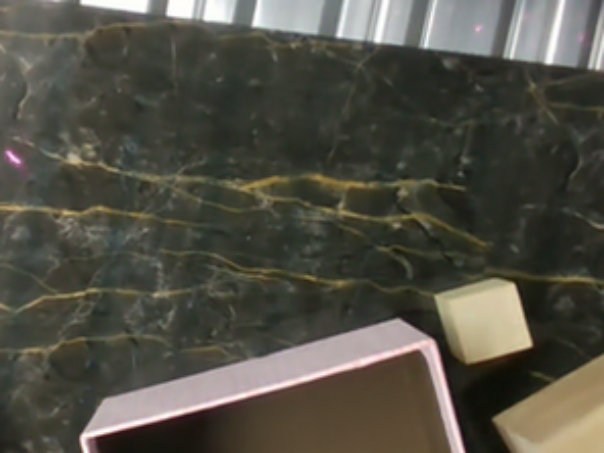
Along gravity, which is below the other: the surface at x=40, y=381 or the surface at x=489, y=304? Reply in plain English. The surface at x=40, y=381 is lower.
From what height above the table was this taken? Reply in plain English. It's 17.0 inches up.
